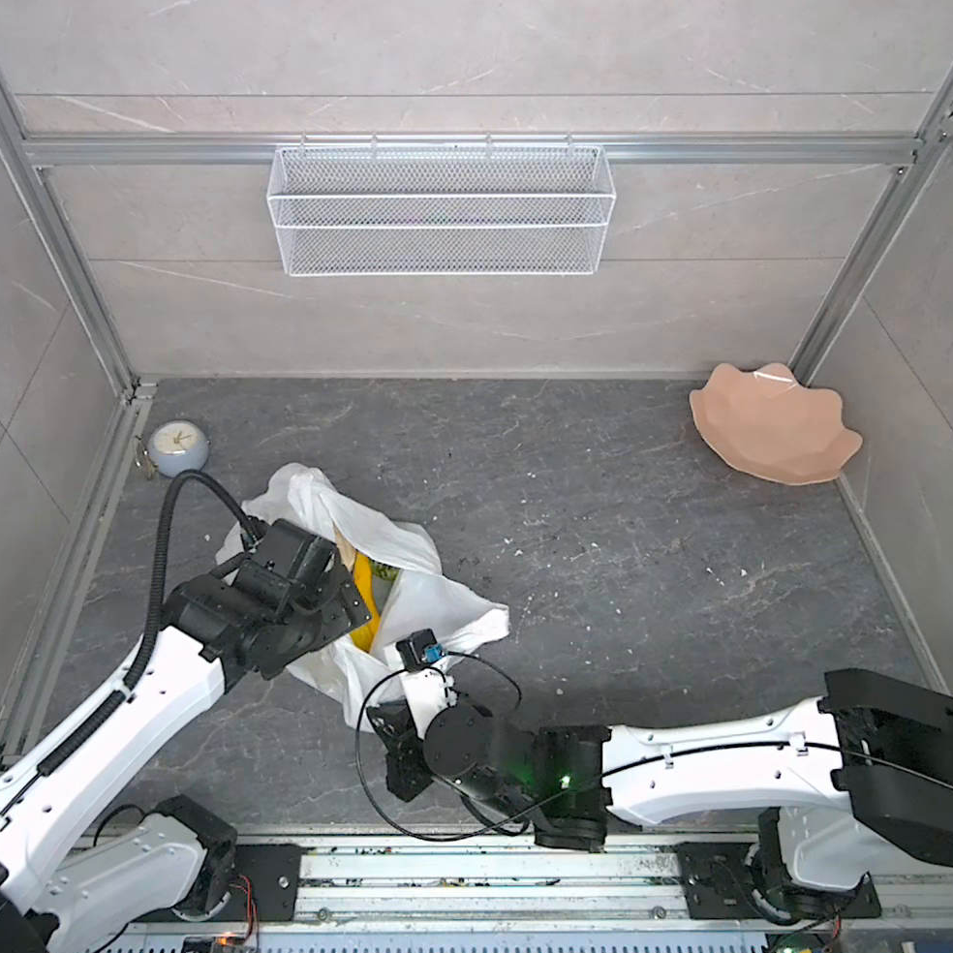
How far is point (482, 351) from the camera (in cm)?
121.7
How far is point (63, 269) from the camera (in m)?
1.055
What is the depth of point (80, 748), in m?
0.454
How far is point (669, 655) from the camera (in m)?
0.919
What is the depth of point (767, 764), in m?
0.474
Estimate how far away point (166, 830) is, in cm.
63.2
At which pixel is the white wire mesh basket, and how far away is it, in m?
(558, 219), 0.896 m
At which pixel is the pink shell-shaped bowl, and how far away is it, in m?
(777, 428), 1.141 m
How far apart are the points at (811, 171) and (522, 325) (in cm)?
46.4
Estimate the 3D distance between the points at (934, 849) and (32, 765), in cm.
56.9
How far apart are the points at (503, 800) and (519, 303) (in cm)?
76.7
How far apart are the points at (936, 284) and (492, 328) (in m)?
0.627
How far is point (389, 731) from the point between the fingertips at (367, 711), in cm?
3.5
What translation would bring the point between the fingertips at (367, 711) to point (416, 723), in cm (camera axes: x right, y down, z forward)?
5.4, -1.8, -7.6
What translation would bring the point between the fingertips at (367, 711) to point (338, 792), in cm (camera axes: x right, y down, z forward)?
-3.9, 12.0, 6.7
